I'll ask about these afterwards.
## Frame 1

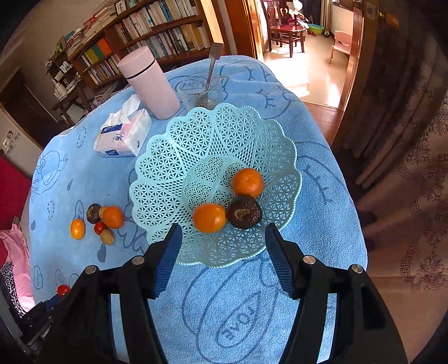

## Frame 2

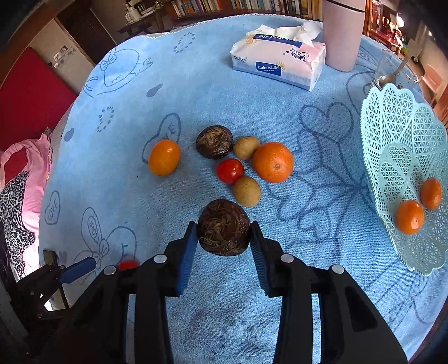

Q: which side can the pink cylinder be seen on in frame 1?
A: Left.
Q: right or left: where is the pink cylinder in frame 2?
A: Right.
